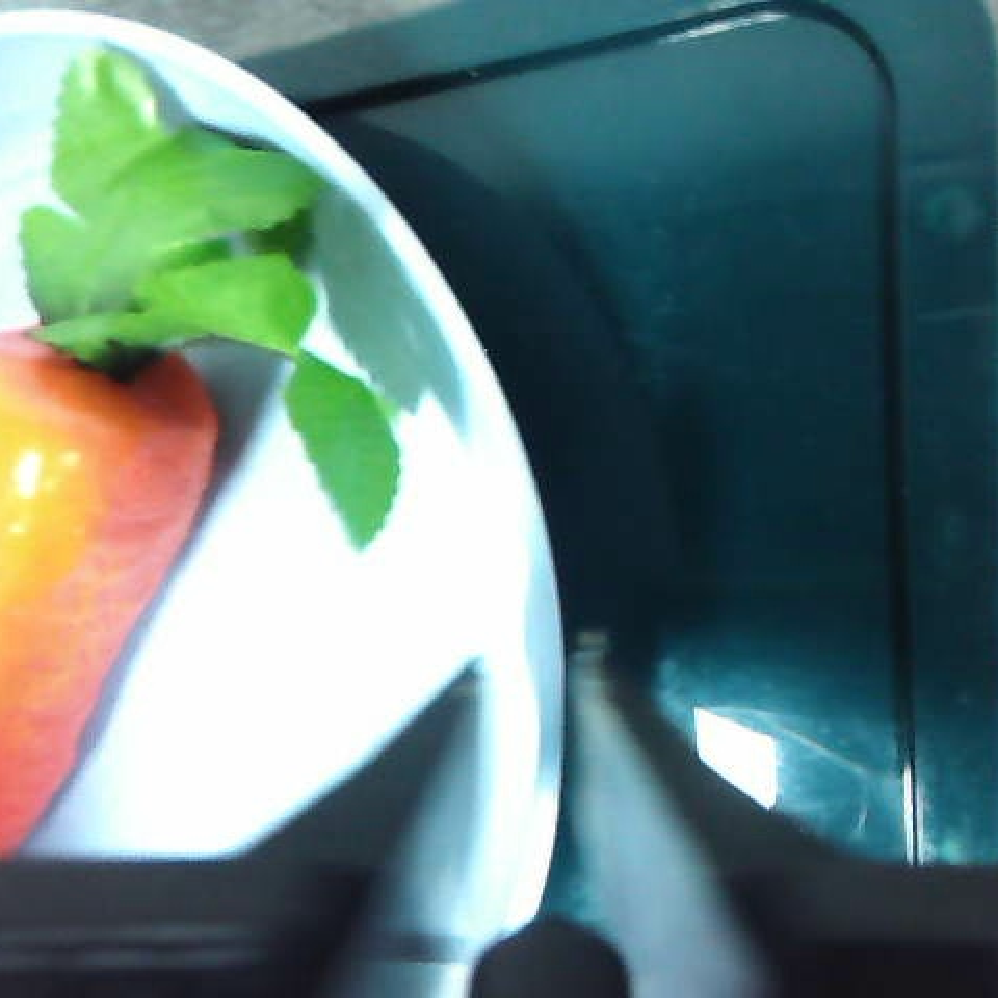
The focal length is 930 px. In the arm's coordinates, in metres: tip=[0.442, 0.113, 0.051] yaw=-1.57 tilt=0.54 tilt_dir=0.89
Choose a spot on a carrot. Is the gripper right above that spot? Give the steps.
Carrot: pixel (67, 473)
Spot straight below the gripper: (541, 721)
Gap right in the picture ≈ -0.069 m
Gap up in the picture ≈ 0.031 m
Picture right, in the arm's axes = (cos(yaw), sin(yaw)) = (cos(-1.57), sin(-1.57)) = (0.001, -1.000)
Picture up, in the arm's axes = (-sin(yaw), cos(yaw)) = (1.000, 0.001)
Move = gap right × picture right + gap up × picture up = -0.069 × (0.001, -1.000) + 0.031 × (1.000, 0.001) = (0.031, 0.069) m
New position = tip + move = (0.442, 0.113) + (0.031, 0.069) = (0.473, 0.182) m
Distance to move = √(0.031² + 0.069²) = 0.076 m
Lined up (within 0.02 m)? 0.076 ≥ 0.02, so no
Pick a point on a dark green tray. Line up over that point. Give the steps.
Dark green tray: pixel (737, 202)
Spot straight below the gripper: (541, 721)
Gap right in the picture ≈ 0.019 m
Gap up in the picture ≈ 0.070 m
Picture right, in the arm's axes = (cos(yaw), sin(yaw)) = (cos(-1.57), sin(-1.57)) = (0.001, -1.000)
Picture up, in the arm's axes = (-sin(yaw), cos(yaw)) = (1.000, 0.001)
Move = gap right × picture right + gap up × picture up = 0.019 × (0.001, -1.000) + 0.070 × (1.000, 0.001) = (0.070, -0.019) m
New position = tip + move = (0.442, 0.113) + (0.070, -0.019) = (0.512, 0.094) m
Distance to move = √(0.070² + (-0.019)²) = 0.073 m
Lined up before moving (within 0.02 m)? 0.073 ≥ 0.02, so no
